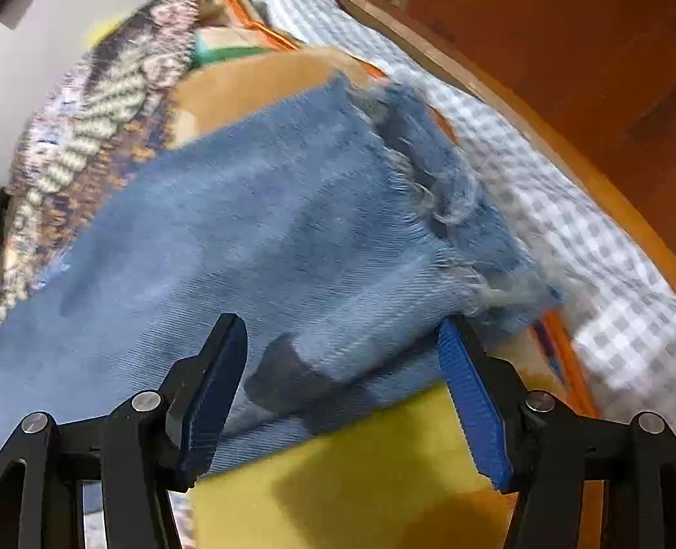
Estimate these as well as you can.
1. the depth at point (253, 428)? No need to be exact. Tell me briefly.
In camera coordinates, point (253, 428) has a depth of 0.13m.
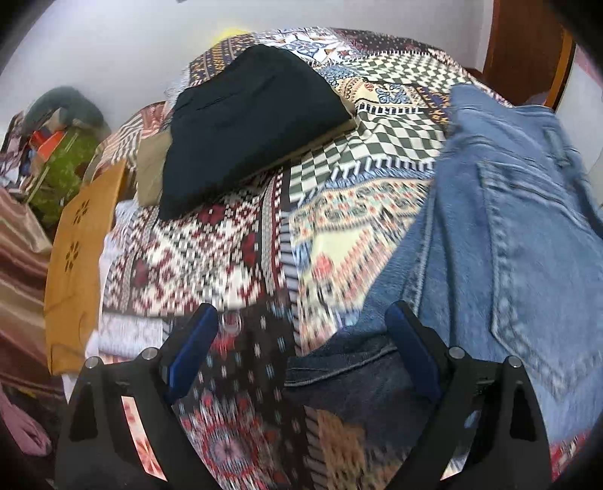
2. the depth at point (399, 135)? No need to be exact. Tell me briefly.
In camera coordinates, point (399, 135) has a depth of 0.21m.
